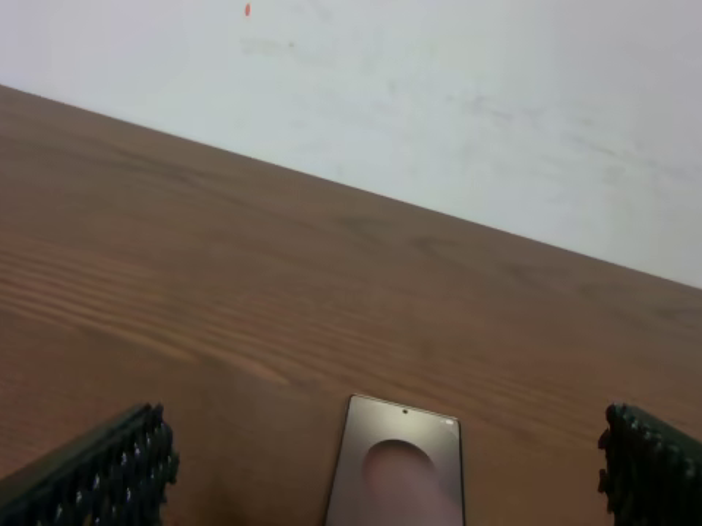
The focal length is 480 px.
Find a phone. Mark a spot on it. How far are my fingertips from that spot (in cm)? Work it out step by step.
Where the fingertips would meet: pixel (391, 432), depth ≈ 9.5 cm
Phone: pixel (397, 488), depth ≈ 27.3 cm
Forward = object depth - fingertip depth = 27.3 - 9.5 = 17.8 cm
Right of the fingertips ≈ 0.1 cm
Down from the fingertips ≈ 9.6 cm
Straight-line distance = sqrt(forward^2 + right^2 + down^2) = sqrt(17.8^2 + 0.1^2 + 9.6^2) = 20.2 cm
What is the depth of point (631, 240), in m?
0.637
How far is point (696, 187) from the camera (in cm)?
60.0
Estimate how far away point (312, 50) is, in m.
0.528
